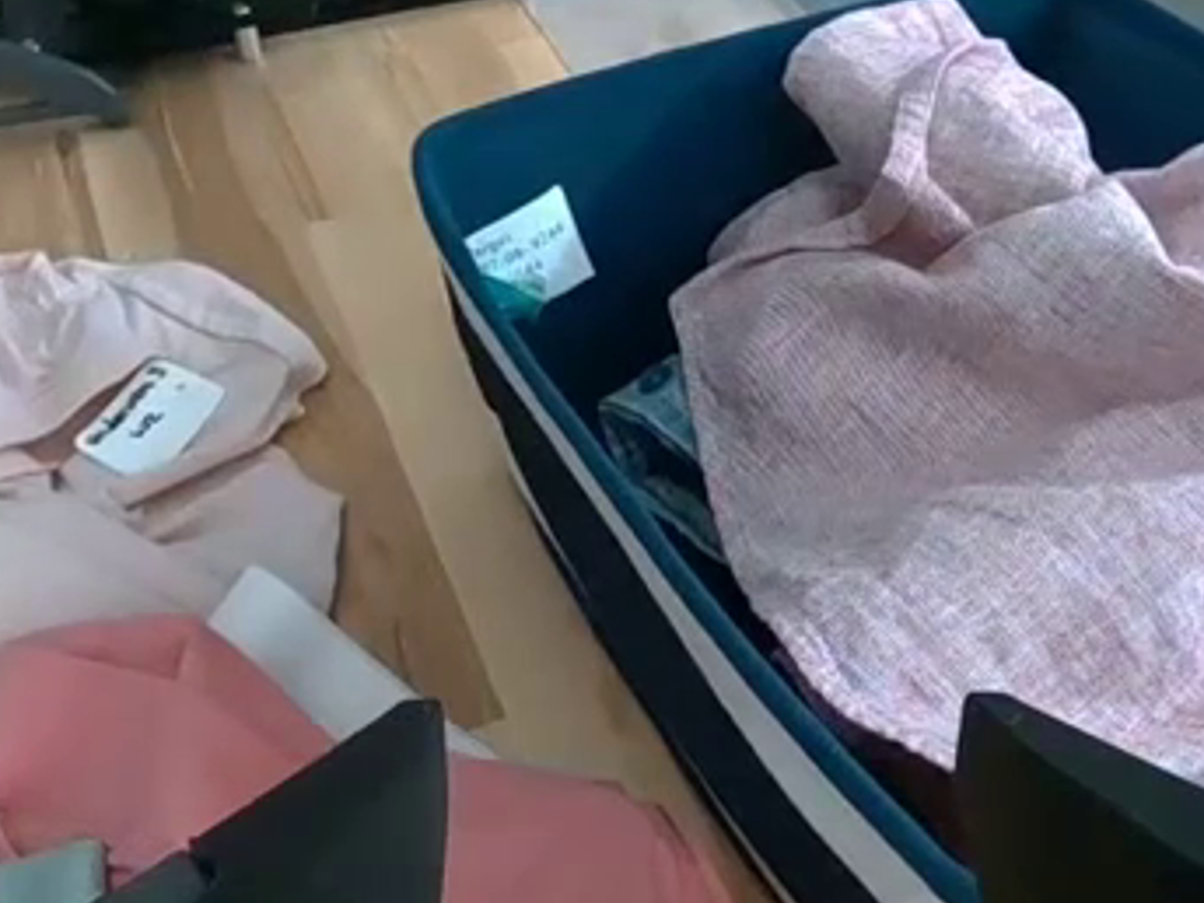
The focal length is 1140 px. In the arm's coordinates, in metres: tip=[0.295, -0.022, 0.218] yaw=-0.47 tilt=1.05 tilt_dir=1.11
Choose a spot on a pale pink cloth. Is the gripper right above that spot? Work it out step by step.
Pale pink cloth: pixel (1083, 404)
Going straight down, the gripper lands: below the image
Gap right in the image: about 0.112 m
Gap up in the image: about 0.167 m
Image right, in the arm's axes = (cos(yaw), sin(yaw)) = (cos(-0.47), sin(-0.47)) = (0.892, -0.453)
Image up, in the arm's axes = (-sin(yaw), cos(yaw)) = (0.453, 0.892)
Move = gap right * image right + gap up * image up = 0.112 * (0.892, -0.453) + 0.167 * (0.453, 0.892) = (0.176, 0.098) m
Target = tip + move = (0.295, -0.022) + (0.176, 0.098) = (0.471, 0.076) m
Distance to move = sqrt(0.176^2 + 0.098^2) = 0.201 m
Lined up (within 0.02 m)? 0.201 >= 0.02, so no
